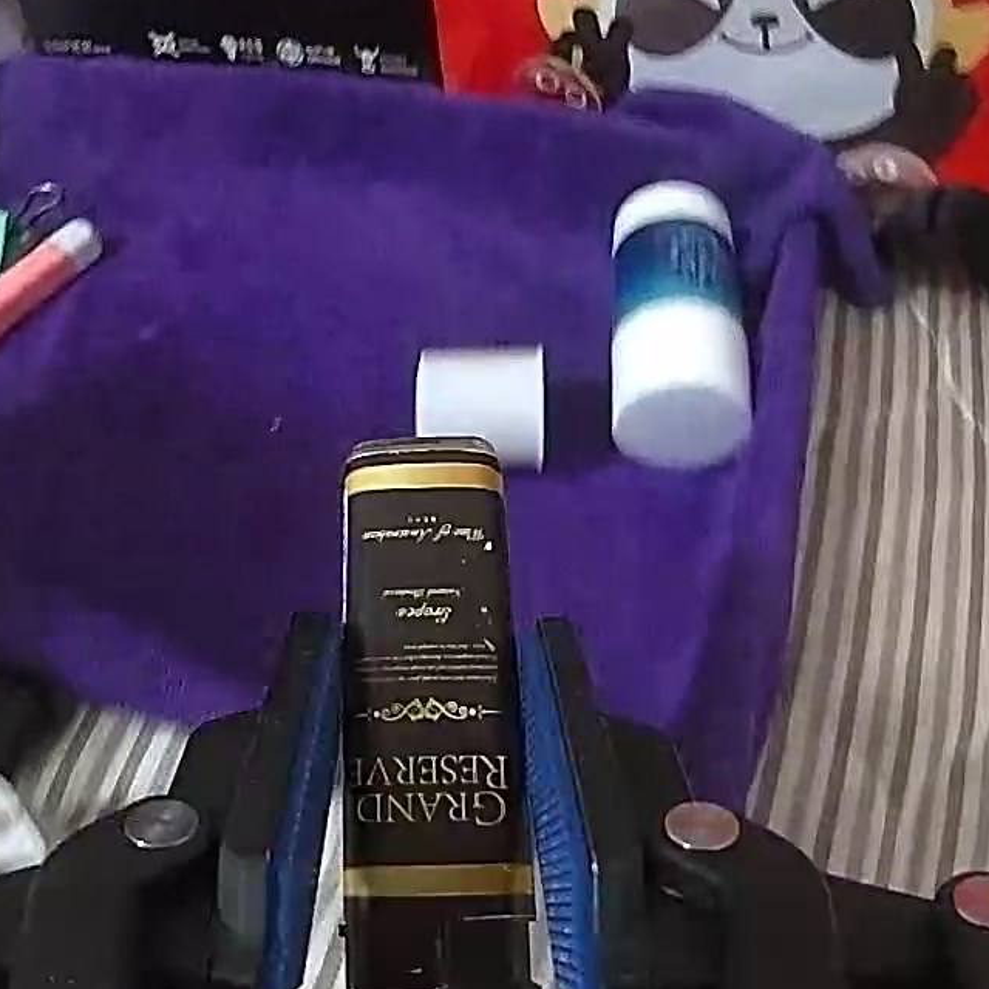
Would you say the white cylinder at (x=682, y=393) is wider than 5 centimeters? no
